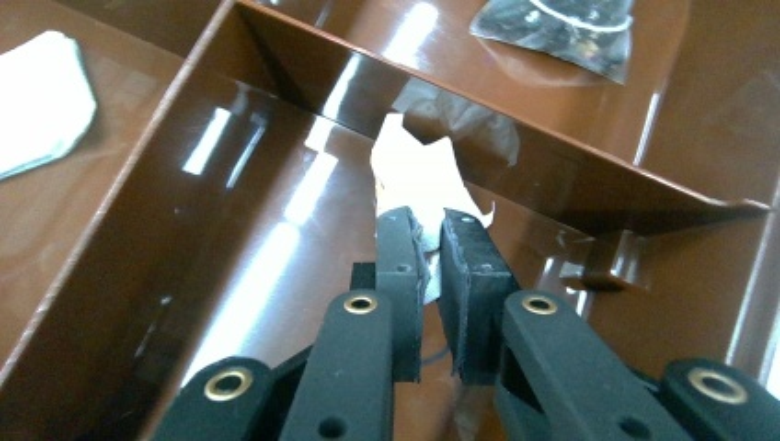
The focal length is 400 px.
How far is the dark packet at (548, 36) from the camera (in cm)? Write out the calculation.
Actual size ≈ 5.2 cm
Edge pixels: (471, 31), (629, 42)
Apparent size = √((629 − 471)² + (42 − 31)²) = 158 px
Depth = focal length × actual size / apparent size = 400 × 5.2 / 158 = 13.2 cm
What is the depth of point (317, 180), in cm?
13.2
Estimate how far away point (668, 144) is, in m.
0.12
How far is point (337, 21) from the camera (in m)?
0.14
